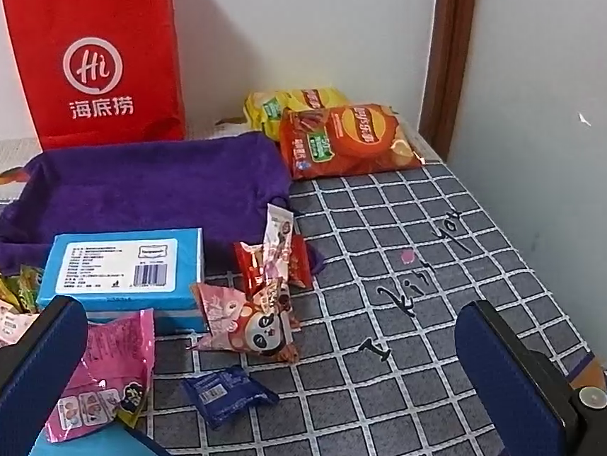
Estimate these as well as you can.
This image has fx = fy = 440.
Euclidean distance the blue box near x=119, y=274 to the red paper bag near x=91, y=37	32.0 cm.
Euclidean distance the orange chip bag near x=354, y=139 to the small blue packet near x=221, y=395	38.5 cm.
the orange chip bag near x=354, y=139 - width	9.9 cm.
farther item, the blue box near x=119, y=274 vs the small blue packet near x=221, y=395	The blue box.
